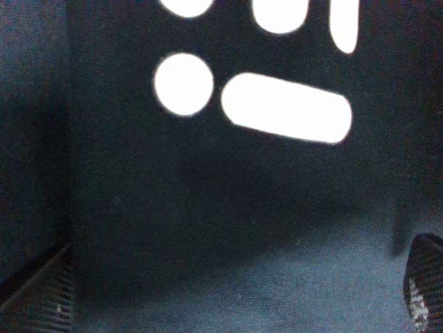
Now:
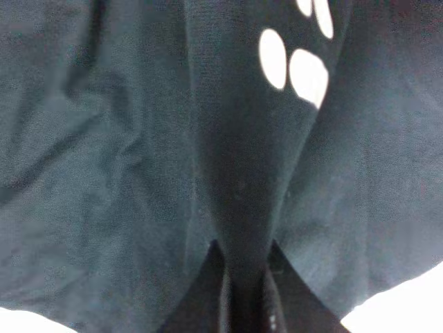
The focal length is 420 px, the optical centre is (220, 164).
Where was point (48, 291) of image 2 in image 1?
out of view
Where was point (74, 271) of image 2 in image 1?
out of view
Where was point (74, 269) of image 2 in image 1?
out of view
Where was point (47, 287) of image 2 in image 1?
out of view
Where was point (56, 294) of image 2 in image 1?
out of view
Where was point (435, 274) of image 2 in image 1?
out of view
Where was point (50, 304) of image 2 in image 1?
out of view
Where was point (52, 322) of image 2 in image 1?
out of view
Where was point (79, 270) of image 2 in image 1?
out of view
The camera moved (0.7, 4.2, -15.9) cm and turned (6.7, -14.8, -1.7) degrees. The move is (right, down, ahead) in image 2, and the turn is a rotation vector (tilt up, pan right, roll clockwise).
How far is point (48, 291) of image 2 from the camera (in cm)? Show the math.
Same point in image 1: out of view, so can't triangulate
Depth by eye ≈ 30.5 cm
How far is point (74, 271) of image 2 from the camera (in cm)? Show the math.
Same point in image 1: out of view, so can't triangulate
Depth by eye ≈ 30.0 cm
